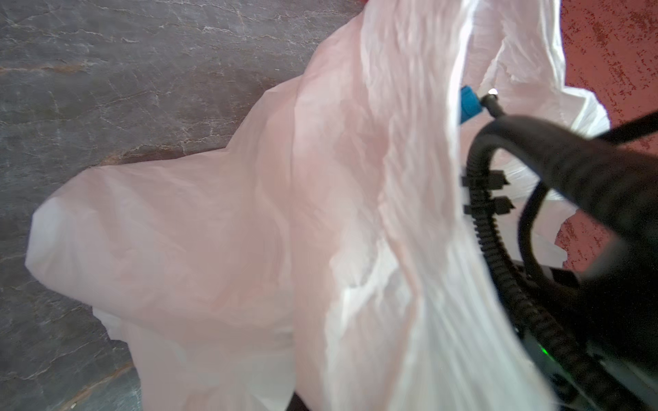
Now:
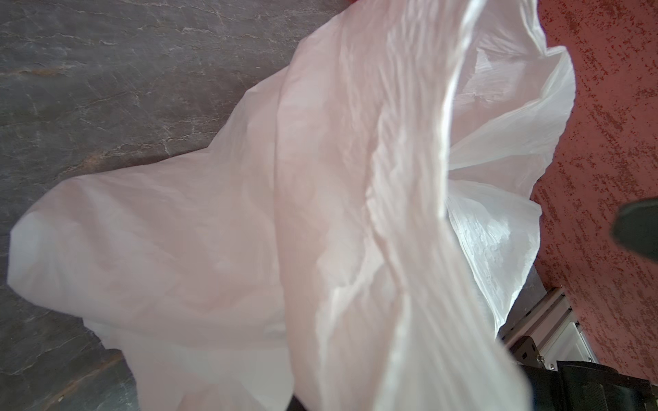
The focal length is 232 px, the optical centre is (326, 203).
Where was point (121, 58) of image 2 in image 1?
[142, 56]
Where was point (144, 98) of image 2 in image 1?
[164, 98]
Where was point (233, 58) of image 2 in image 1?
[252, 59]
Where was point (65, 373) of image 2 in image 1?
[78, 379]
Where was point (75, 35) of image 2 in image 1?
[97, 32]
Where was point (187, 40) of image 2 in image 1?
[208, 40]
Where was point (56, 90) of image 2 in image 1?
[77, 87]
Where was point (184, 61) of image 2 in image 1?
[204, 61]
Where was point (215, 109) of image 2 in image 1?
[234, 111]
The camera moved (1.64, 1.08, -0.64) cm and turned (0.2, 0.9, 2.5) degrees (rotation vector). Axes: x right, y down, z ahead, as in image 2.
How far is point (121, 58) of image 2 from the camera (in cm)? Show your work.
Same point in image 1: (142, 56)
Lens distortion: small, but non-square pixels can throw off triangulation
Depth by eye ≈ 26.8 cm
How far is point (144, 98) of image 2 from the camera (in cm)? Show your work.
Same point in image 1: (164, 98)
Lens distortion: small
With the camera's turn undone = (164, 98) rotated by (-0.2, -0.9, -2.5) degrees = (154, 105)
Disparity in x = 154 − 144 = 10 px
Pixels from centre = 154 − 326 = -172 px
Depth = (focal length × move right − pixels from centre × move ahead) ÷ disparity = (232 × 1.64 − (-172) × (-0.64)) ÷ 10 = (380.48 − 110.08) ÷ 10 = 270.4 ÷ 10 = 27.0 cm
